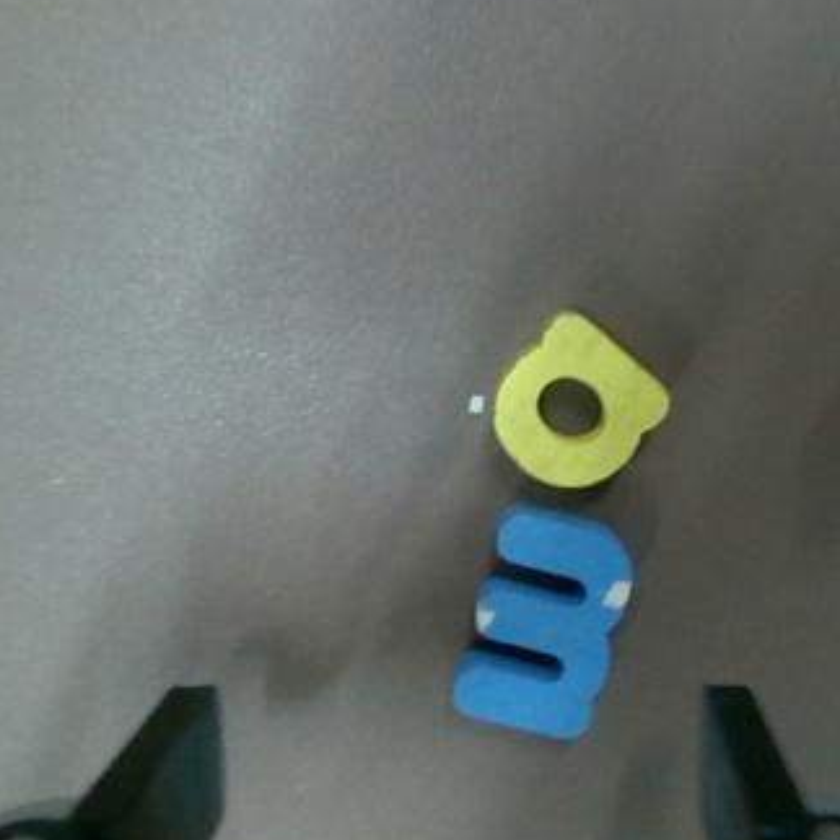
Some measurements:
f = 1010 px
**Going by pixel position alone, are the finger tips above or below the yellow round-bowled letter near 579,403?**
Below

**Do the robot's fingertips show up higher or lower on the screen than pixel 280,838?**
Higher

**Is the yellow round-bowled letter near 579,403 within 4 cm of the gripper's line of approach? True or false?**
False

